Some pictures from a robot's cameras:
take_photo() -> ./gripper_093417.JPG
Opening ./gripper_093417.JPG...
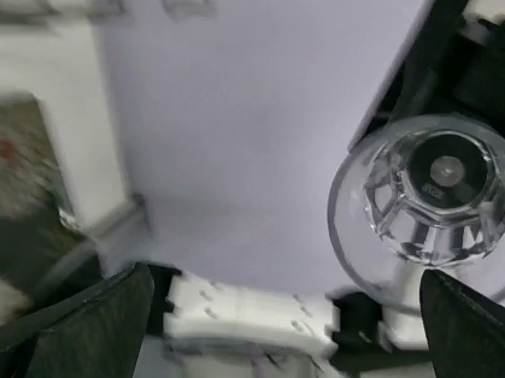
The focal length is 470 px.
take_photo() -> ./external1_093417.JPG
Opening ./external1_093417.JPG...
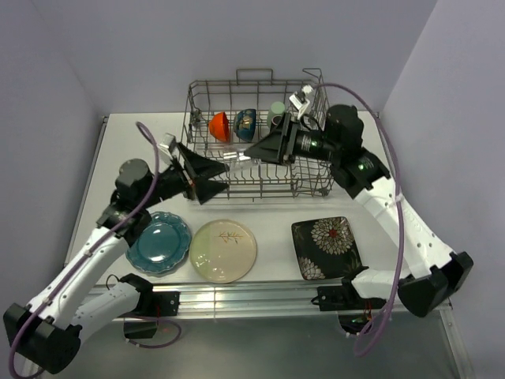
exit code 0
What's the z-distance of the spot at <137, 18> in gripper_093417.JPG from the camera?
773 mm

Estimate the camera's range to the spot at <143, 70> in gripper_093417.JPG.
795 mm

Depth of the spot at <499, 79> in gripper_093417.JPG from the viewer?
239 mm

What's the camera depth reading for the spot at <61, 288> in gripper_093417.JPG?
572 mm

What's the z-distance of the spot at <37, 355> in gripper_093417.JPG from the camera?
89 mm

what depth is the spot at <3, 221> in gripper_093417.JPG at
498 mm

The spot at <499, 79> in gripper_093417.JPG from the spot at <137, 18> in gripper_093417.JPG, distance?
649 mm

